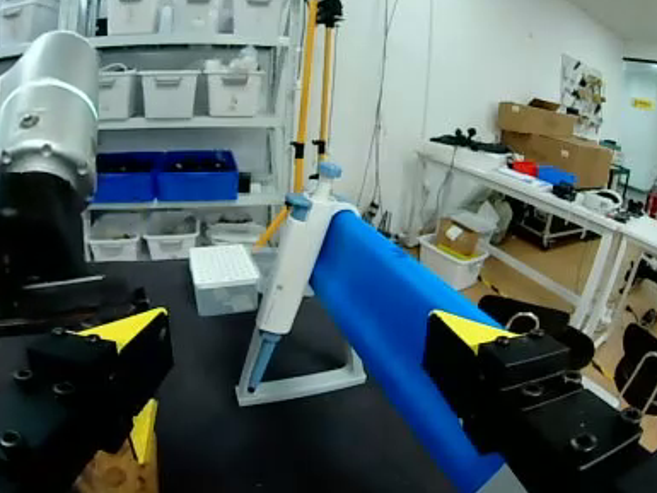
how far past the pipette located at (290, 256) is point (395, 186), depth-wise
2.534 m
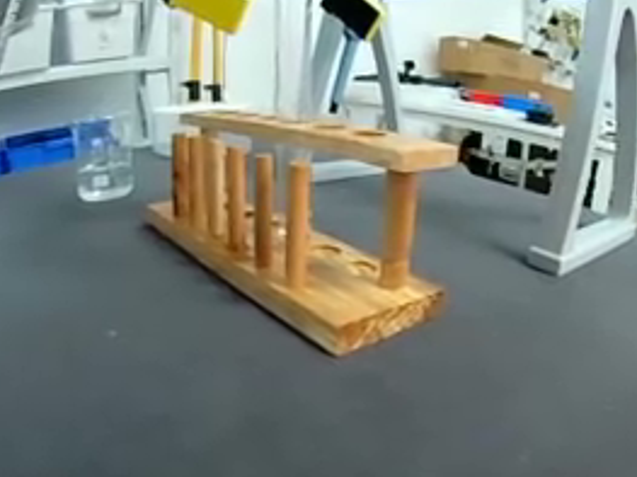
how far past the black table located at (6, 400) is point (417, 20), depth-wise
3.127 m
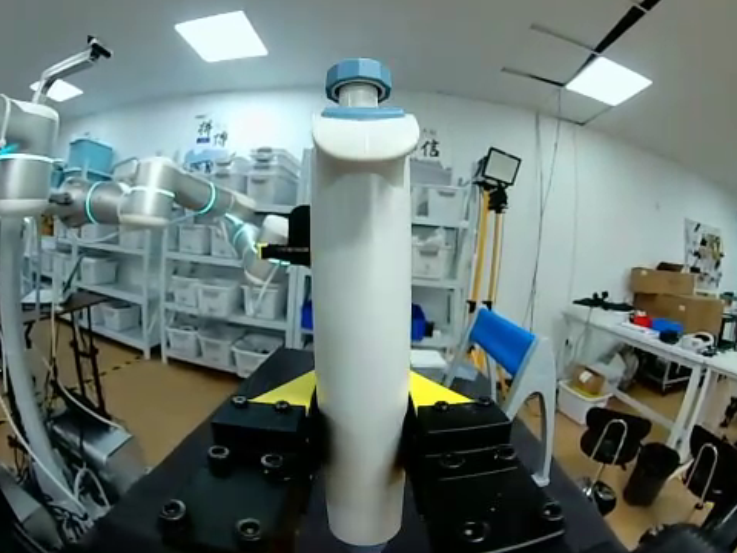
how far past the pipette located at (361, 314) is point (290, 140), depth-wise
2.603 m
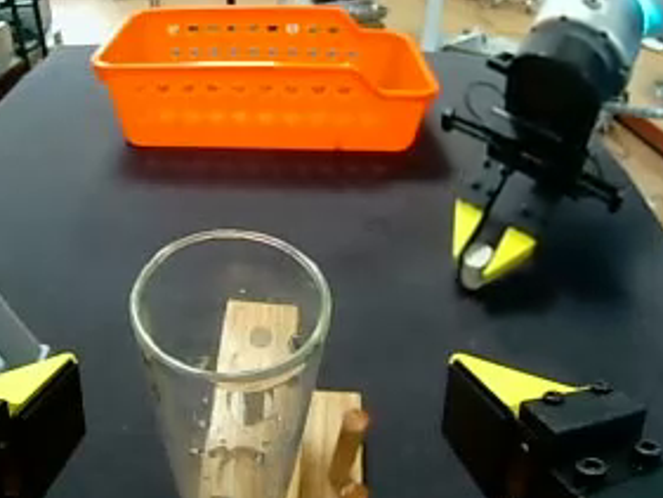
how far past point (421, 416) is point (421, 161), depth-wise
0.173 m
